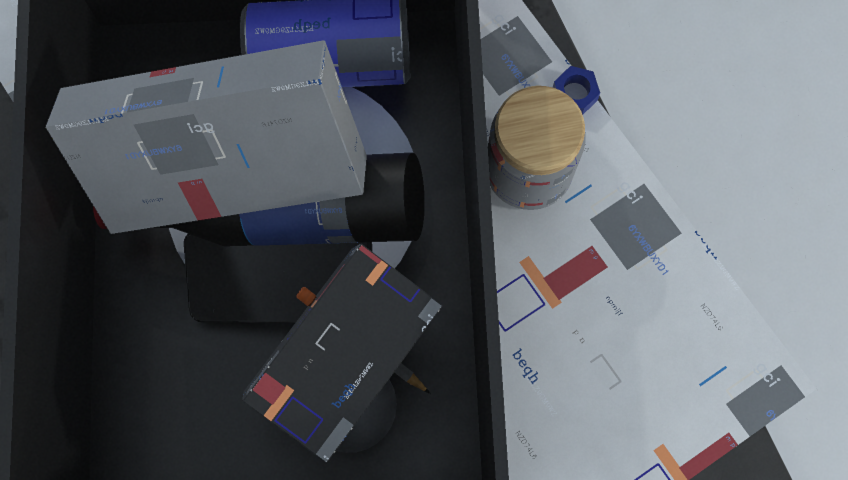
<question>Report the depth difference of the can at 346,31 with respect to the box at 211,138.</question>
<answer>12.8 centimeters</answer>
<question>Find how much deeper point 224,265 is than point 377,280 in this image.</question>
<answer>12.6 centimeters</answer>
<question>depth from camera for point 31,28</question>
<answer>76.9 centimeters</answer>
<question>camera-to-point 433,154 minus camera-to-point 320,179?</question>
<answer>16.8 centimeters</answer>
